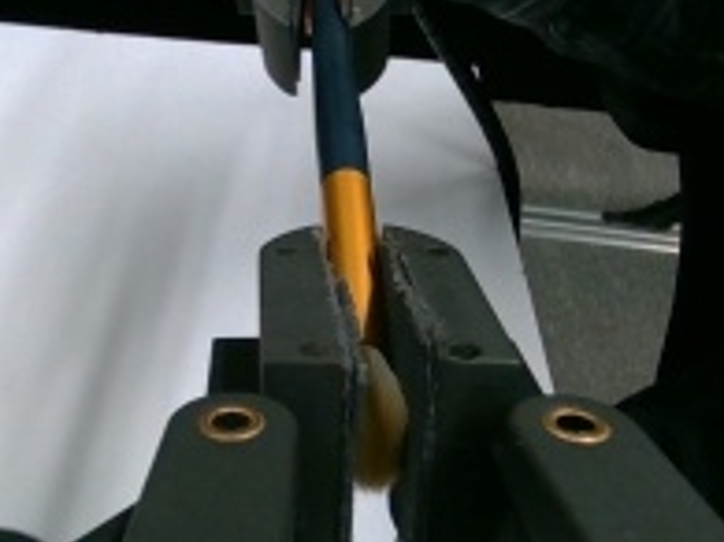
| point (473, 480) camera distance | 8.2 cm. |
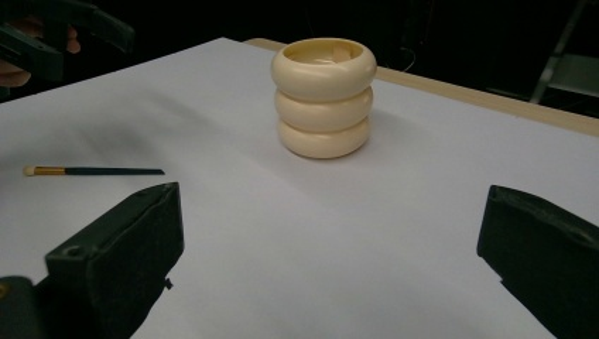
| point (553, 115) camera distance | 41.0 cm. |
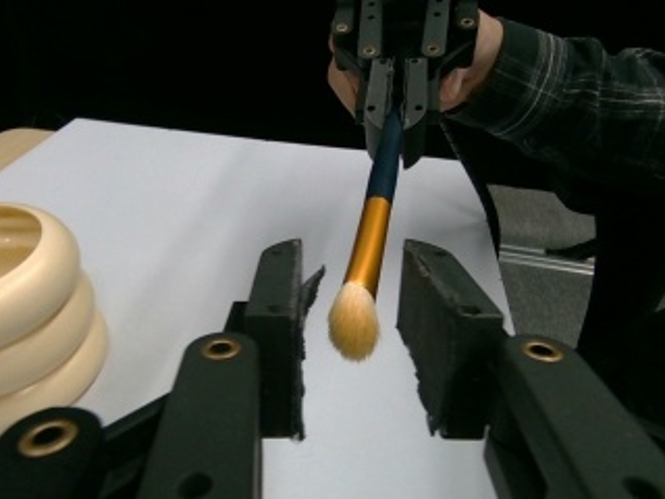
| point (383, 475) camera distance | 24.6 cm. |
